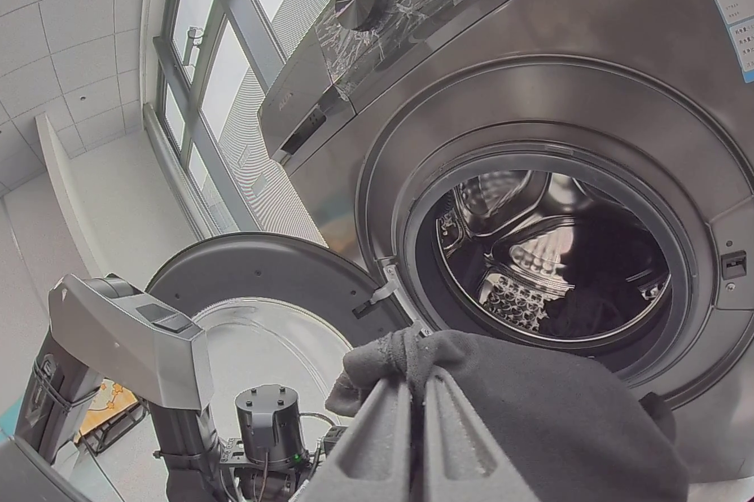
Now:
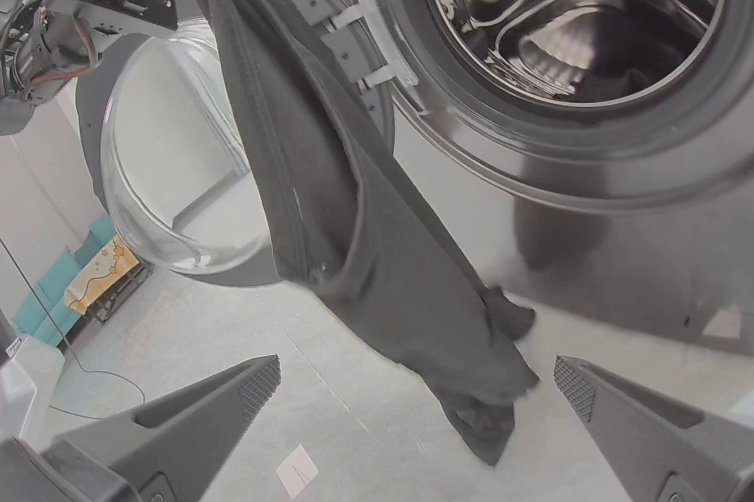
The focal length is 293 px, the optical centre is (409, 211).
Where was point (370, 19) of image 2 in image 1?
[398, 293]
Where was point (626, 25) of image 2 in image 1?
[599, 235]
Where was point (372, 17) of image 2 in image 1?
[399, 291]
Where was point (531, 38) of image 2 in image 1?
[519, 246]
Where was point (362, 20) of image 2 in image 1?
[392, 295]
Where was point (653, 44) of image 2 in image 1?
[623, 246]
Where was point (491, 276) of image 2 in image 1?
hidden
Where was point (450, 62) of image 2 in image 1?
[462, 322]
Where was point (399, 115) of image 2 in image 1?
hidden
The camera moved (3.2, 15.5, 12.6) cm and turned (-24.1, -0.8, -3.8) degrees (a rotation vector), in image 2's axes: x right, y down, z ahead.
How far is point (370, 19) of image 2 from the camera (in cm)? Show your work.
Match in image 1: (398, 293)
Lens distortion: too large to triangulate
Depth by eye ~ 29.6 cm
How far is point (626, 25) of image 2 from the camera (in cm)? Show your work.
Match in image 1: (599, 235)
Lens distortion: too large to triangulate
Depth by eye ~ 34.6 cm
